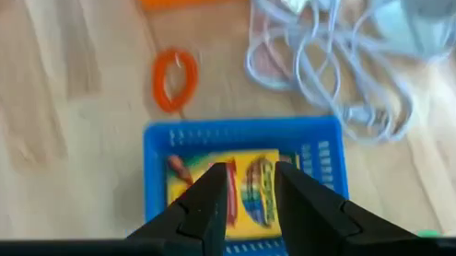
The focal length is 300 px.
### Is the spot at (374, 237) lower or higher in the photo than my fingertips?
Lower.

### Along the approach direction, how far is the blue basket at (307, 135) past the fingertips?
Approximately 0.144 m.

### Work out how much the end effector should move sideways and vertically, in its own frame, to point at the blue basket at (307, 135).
Right by 0.055 m, down by 0.041 m.

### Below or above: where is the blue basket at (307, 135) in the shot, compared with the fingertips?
Above.

